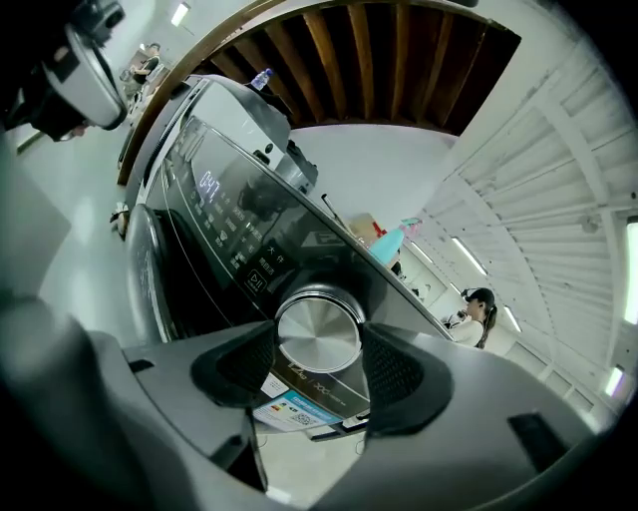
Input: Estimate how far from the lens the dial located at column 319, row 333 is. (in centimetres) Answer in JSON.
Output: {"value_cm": 8.9}
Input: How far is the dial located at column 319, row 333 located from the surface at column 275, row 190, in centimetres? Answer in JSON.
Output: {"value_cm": 11.1}
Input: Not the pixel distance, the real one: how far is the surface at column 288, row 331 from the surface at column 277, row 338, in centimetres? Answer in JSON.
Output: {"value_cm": 1.1}
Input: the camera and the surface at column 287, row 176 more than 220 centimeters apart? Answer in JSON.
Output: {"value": false}
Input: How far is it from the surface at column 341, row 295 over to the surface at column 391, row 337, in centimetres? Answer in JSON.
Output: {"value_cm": 3.8}
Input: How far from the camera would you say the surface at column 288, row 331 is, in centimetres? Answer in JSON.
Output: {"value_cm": 9.3}
